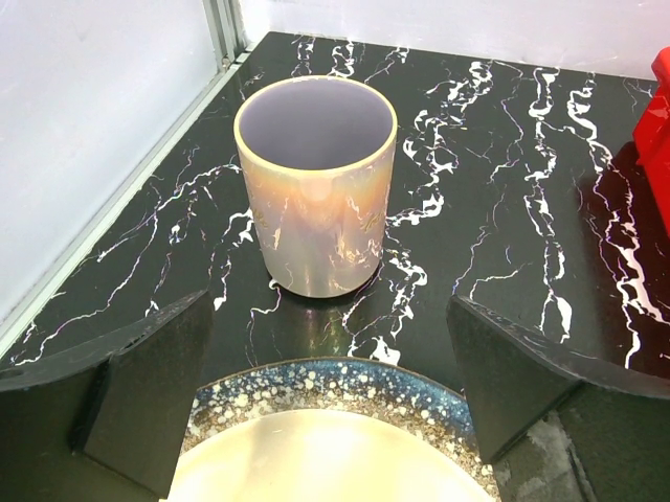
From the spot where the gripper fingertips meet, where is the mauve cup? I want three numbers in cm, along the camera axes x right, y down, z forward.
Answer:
[-1.1, -9.5, 11.0]
